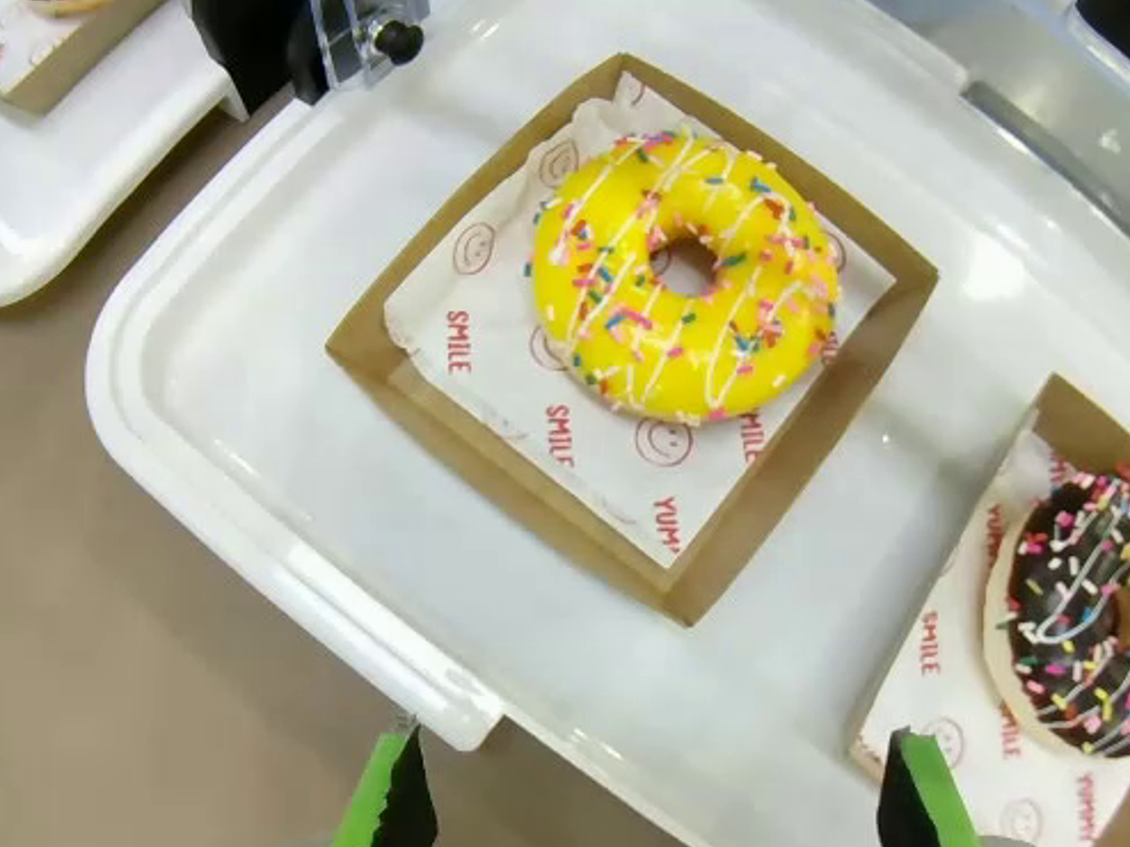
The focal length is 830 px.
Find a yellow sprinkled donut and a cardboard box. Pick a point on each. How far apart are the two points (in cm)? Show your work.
Yellow sprinkled donut: at (666, 355), depth ~ 22.7 cm
Cardboard box: at (682, 587), depth ~ 24.0 cm
Difference in the image plane ~ 6.5 cm
Depth difference = 24.0 - 22.7 = 1.3 cm
Straight-line distance = sqrt(difference in the image plane**2 + depth difference**2) = sqrt(6.5**2 + 1.3**2) = 6.6 cm
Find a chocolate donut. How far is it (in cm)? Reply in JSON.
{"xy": [1099, 596], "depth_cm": 22.1}
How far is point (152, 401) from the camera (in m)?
0.225
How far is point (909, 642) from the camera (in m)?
0.241
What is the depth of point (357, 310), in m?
0.221
